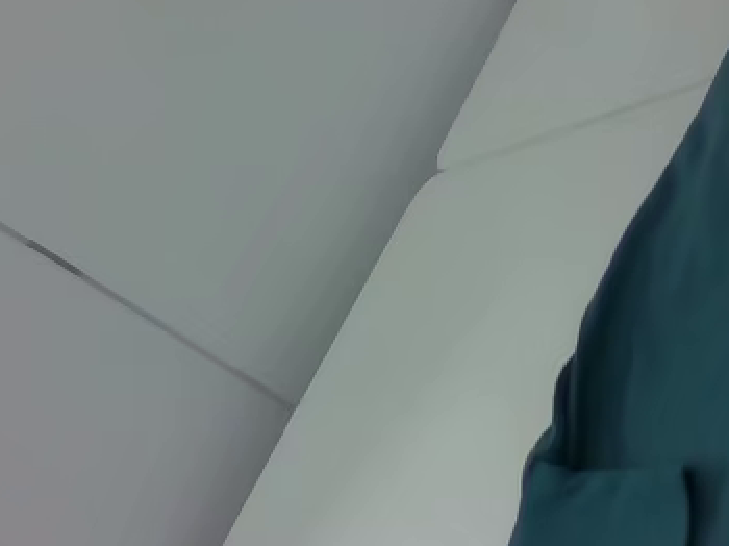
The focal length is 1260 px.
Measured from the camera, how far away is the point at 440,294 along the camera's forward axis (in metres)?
0.823

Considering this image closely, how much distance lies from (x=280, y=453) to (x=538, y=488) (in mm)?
377

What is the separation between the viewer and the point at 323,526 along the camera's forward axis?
0.774m

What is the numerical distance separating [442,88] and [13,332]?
0.400 m

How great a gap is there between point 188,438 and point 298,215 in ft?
0.641

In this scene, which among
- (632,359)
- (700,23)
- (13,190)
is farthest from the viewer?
(13,190)

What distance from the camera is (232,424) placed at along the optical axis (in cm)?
97.3

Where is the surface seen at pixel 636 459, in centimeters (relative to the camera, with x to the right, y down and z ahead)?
(11.3, 7.8, 53.2)

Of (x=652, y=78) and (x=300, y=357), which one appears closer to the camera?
(x=652, y=78)

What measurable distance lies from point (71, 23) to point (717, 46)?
47.8 cm

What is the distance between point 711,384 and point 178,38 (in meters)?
0.574

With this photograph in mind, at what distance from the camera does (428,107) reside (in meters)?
1.043

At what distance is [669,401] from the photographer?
0.536 metres

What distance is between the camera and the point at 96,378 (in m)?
0.932

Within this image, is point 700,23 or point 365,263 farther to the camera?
point 365,263

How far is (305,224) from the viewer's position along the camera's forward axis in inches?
39.43

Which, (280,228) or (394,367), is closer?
(394,367)

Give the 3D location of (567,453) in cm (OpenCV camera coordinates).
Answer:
(9.0, 8.0, 56.5)

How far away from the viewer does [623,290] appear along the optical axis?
60.8 cm

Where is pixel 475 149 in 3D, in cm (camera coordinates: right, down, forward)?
(8.1, -9.0, 91.9)

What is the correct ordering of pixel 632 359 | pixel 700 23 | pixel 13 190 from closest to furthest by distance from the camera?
pixel 632 359, pixel 700 23, pixel 13 190

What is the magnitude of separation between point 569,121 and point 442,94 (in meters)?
0.255

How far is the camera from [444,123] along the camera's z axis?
1.049m
